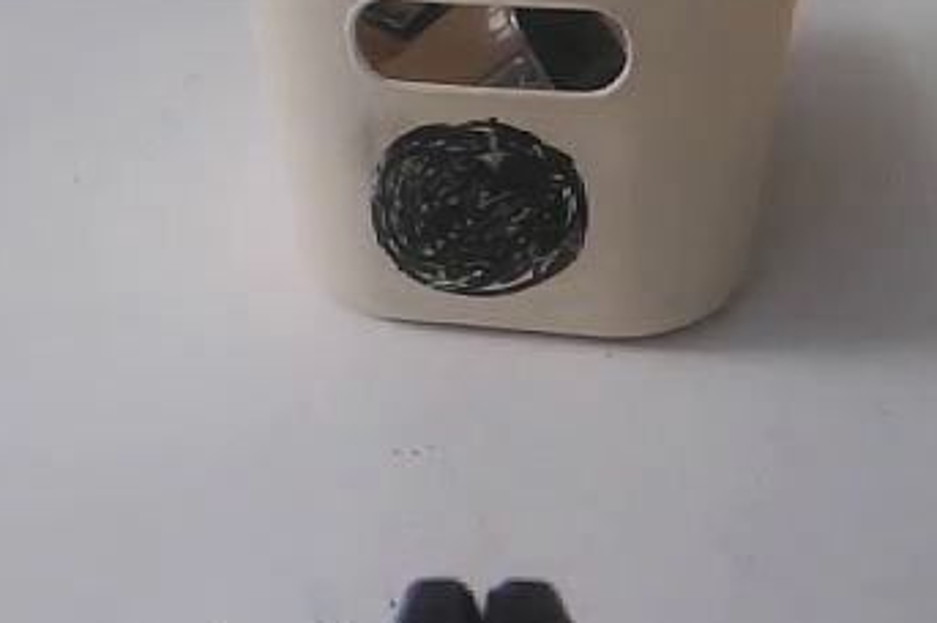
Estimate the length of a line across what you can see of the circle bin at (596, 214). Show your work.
Physical size ≈ 15.4 cm
Edge pixels: (255, 30), (788, 30)
Size in the image = 788 - 255 = 533 px
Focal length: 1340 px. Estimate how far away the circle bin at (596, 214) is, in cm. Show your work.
Distance = focal length · physical size / size in the image = 1340 · 15.4 / 533 = 38.7 cm
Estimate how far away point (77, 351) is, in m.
0.44
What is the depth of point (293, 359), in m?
0.44
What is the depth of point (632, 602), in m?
0.34
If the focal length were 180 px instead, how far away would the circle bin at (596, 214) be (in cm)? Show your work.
Distance = focal length · physical size / size in the image = 180 · 15.4 / 533 = 5.2 cm
